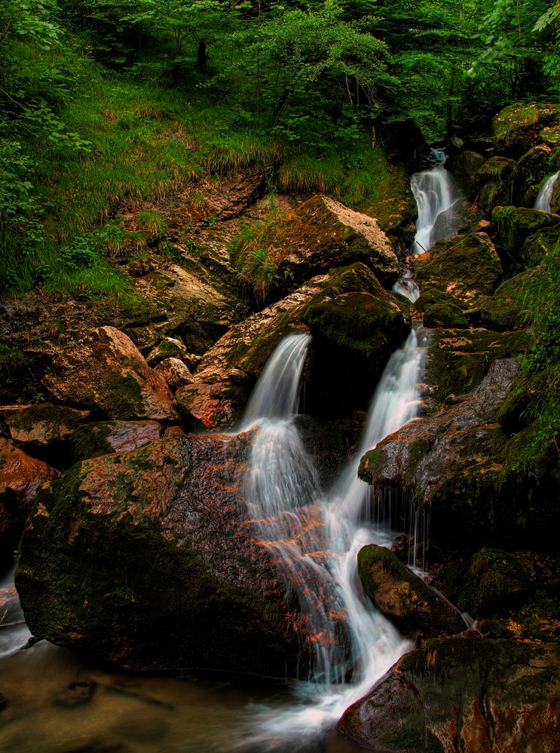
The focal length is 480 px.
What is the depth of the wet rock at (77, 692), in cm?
360.9
